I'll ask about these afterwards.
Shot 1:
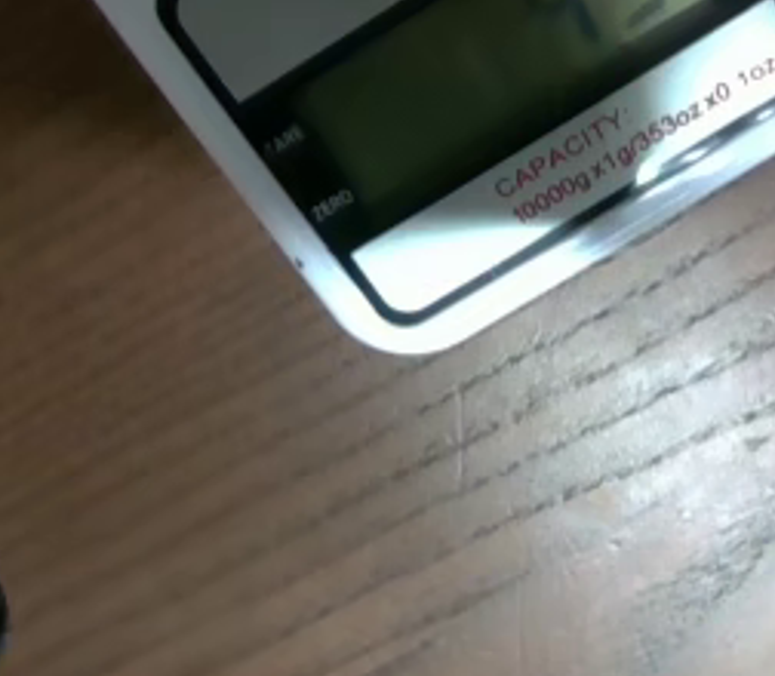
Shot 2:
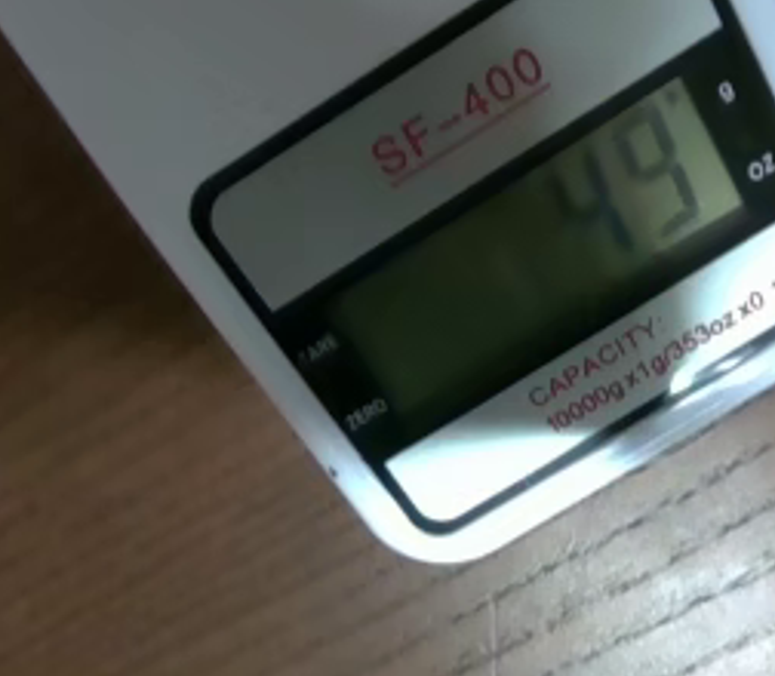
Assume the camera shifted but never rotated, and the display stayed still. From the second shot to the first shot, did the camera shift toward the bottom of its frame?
yes
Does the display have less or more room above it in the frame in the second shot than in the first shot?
more
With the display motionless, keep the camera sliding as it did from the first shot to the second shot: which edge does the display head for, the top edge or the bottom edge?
the bottom edge
